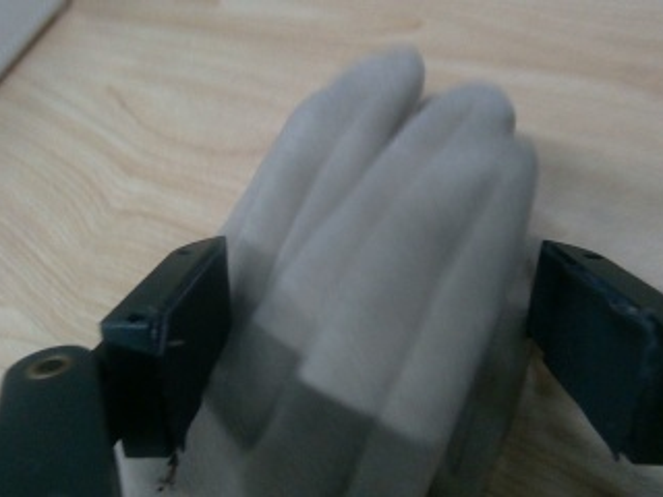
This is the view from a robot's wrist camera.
Prompt: Is the point at [170, 270] in excess of 5.1 cm from the lens? Return JSON.
Response: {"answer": true}

Prompt: What's the camera's distance to the point at [262, 473]? Use cm. Return JSON.
Response: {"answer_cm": 8.6}

Prompt: What's the camera depth reading for the point at [191, 295]? Use cm. Return JSON.
Response: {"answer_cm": 7.9}

Prompt: How far is the point at [7, 106] from where the picture was taken? Use cm. Return JSON.
Response: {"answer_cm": 21.6}

Prompt: Depth reading at the point at [338, 199]? Use cm. Return JSON.
Response: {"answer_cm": 11.1}

